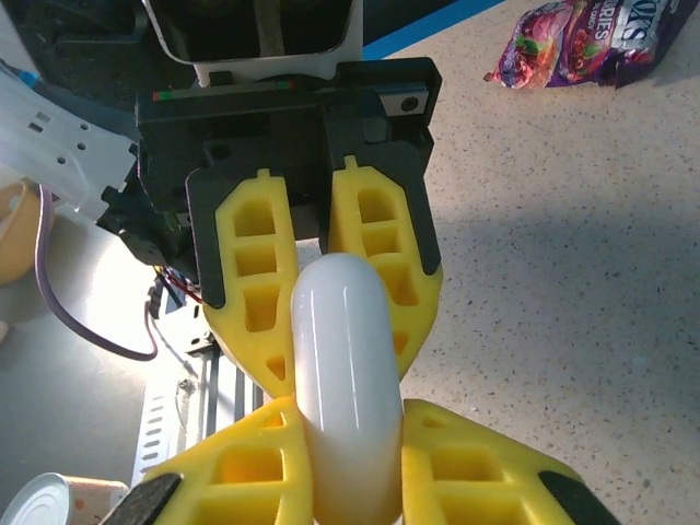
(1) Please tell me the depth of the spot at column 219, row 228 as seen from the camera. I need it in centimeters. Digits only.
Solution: 11.0
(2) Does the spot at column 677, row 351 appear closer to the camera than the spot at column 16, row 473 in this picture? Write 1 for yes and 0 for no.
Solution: 1
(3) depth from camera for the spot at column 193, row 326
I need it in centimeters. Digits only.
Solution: 43.7
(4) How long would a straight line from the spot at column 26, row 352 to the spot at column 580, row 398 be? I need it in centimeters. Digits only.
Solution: 63.3
